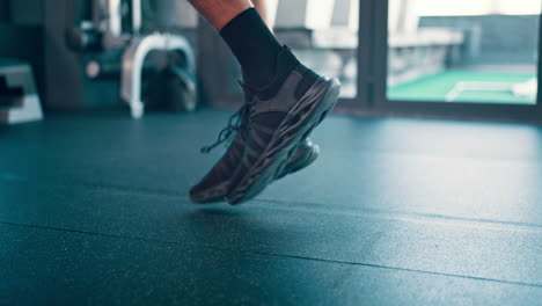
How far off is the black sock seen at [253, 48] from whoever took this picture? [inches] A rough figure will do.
61 inches.
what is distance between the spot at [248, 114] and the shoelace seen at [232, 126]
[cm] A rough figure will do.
About 10 centimetres apart.
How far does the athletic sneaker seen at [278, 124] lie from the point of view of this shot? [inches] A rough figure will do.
Around 61 inches.
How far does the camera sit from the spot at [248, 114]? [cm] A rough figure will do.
Estimated at 161 centimetres.
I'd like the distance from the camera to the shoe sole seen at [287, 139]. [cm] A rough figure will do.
The depth is 153 centimetres.
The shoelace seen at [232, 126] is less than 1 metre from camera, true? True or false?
False
